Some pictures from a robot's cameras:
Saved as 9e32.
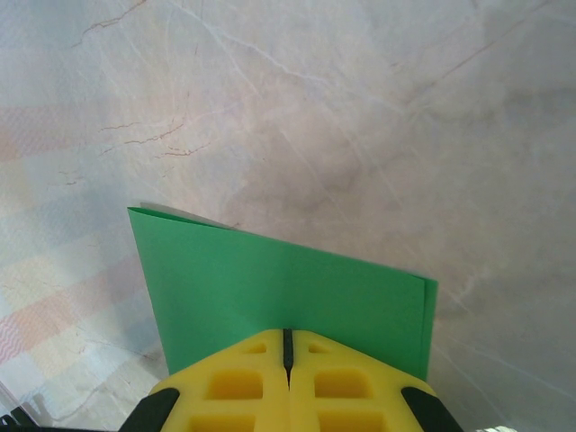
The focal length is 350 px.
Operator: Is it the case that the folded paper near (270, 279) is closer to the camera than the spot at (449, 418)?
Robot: No.
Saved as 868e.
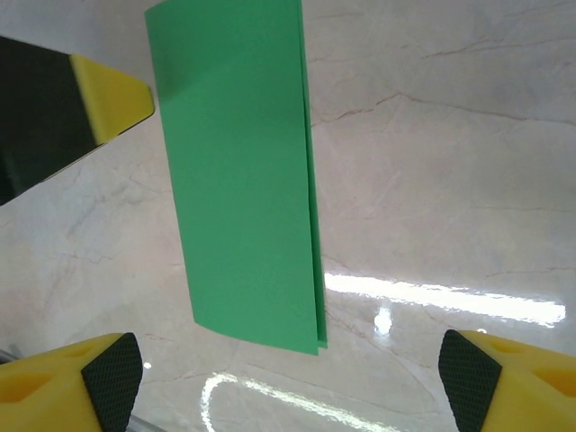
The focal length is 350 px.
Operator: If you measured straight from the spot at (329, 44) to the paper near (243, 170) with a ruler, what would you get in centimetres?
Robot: My estimate is 7.6cm.
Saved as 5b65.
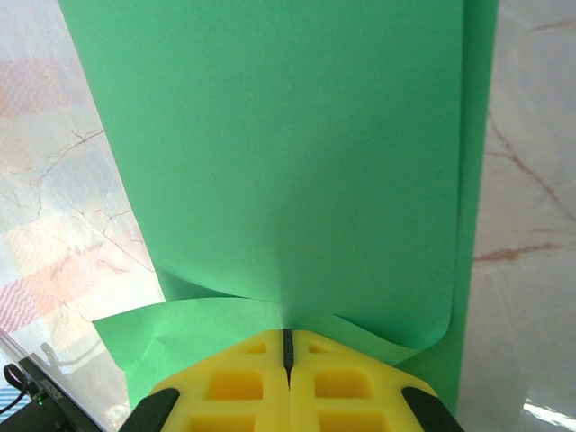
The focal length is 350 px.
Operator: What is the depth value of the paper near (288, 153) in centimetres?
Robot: 7.1cm.
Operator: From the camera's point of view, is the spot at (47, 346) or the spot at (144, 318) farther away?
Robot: The spot at (47, 346) is farther.
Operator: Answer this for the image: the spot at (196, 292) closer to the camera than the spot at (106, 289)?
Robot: Yes.
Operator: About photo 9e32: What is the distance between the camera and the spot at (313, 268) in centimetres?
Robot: 8.0cm from the camera.
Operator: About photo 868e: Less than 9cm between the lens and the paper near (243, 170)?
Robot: No.
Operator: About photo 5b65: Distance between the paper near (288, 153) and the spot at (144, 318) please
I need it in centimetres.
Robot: Roughly 8.7cm in a straight line.
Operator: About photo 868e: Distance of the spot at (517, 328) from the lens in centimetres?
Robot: The camera is 14.3cm from the spot at (517, 328).
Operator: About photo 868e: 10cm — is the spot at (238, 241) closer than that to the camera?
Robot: No.
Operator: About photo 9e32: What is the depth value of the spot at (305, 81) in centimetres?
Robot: About 6.6cm from the camera.
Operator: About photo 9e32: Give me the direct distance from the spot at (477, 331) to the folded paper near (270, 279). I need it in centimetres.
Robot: Somewhere around 4.7cm.
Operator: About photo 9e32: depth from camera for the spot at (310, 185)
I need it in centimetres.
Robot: Somewhere near 7.3cm.
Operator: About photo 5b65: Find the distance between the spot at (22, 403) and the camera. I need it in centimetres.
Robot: It's about 40.9cm away.
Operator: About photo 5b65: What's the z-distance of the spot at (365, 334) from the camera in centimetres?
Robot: I'd say 7.8cm.
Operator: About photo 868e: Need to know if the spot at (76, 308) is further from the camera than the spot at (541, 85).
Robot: Yes.
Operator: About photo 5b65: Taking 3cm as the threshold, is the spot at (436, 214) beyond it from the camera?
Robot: Yes.
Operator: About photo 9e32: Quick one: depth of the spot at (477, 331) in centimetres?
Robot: Looks like 6.3cm.
